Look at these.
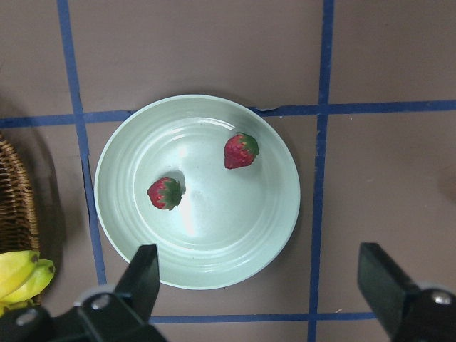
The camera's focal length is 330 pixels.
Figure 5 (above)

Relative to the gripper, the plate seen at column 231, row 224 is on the left.
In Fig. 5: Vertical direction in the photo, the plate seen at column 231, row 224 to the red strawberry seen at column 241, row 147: up.
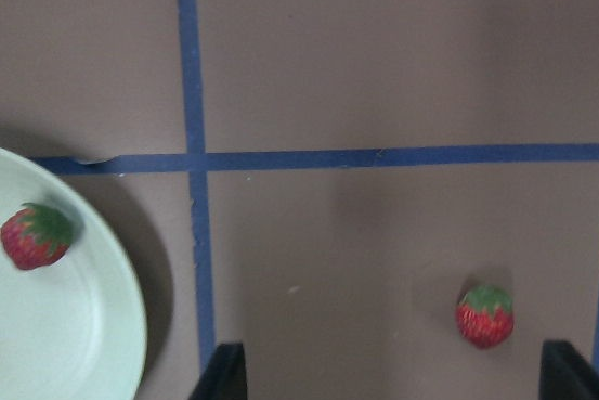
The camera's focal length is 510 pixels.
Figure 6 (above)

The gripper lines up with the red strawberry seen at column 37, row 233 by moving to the left.
